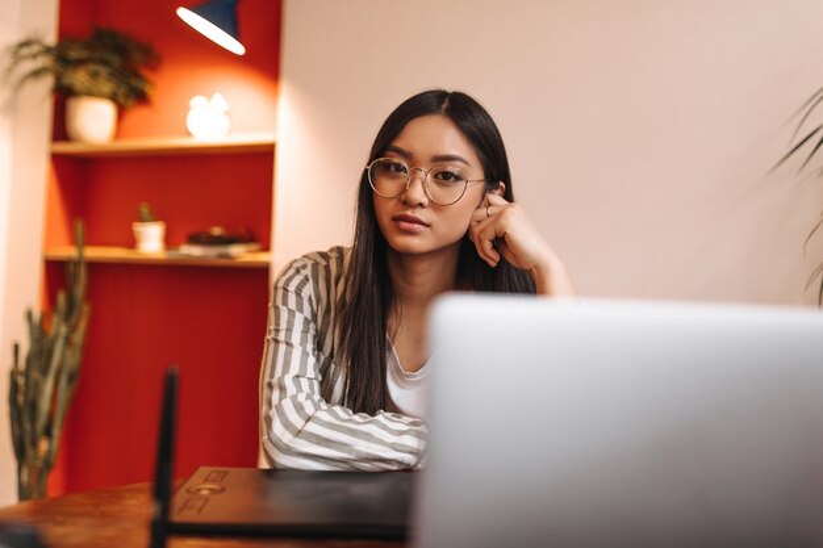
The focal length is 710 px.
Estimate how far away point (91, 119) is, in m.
3.051
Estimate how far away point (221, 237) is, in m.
2.893
